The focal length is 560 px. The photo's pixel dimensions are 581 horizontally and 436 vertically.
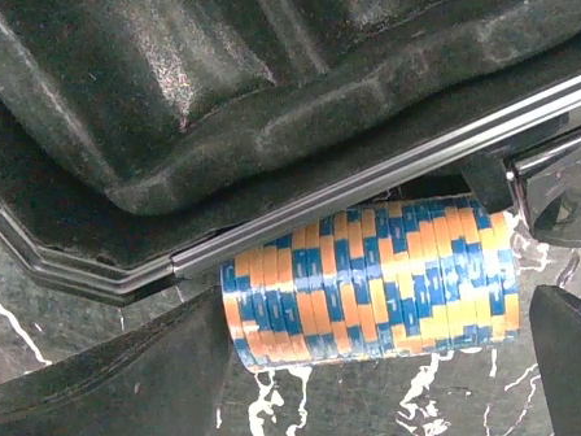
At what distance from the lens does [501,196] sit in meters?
0.103

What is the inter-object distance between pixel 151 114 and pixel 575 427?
11.2cm

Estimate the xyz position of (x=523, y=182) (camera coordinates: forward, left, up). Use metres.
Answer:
(0.107, -0.047, 0.007)

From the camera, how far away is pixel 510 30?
0.300 ft

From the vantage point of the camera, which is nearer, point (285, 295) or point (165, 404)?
point (165, 404)

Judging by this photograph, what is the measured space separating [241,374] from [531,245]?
4.01 inches

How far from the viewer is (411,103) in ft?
0.333

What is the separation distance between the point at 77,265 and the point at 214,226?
2.7cm

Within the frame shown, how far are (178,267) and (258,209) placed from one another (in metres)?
0.019

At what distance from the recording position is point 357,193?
98 millimetres

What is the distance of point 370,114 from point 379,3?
0.035 metres

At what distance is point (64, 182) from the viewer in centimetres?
11.8

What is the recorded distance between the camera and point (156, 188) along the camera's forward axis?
0.114 metres

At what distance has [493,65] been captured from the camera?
0.311ft

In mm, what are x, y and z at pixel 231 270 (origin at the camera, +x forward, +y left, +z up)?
(132, 13, -12)

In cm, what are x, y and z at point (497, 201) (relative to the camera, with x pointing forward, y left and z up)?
(10.4, -4.0, 0.3)

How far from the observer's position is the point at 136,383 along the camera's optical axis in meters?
0.096

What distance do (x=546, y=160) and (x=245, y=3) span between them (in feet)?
0.219

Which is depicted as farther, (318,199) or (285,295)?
(285,295)

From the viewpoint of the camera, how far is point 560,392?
0.371 ft

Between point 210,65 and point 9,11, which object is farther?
point 210,65
